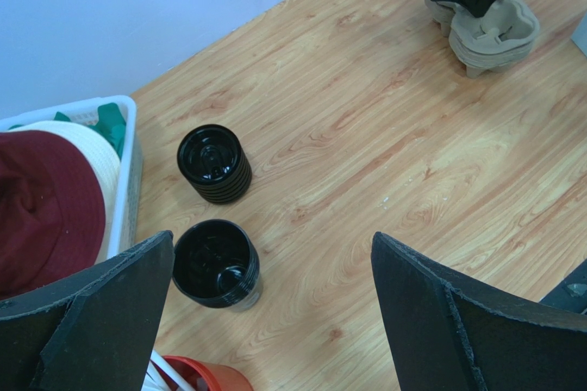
- How far would my fingertips travel in a straight line to get to the maroon hat at (13,201)? In centimetres, please. Leave out the unit.
= 35.0
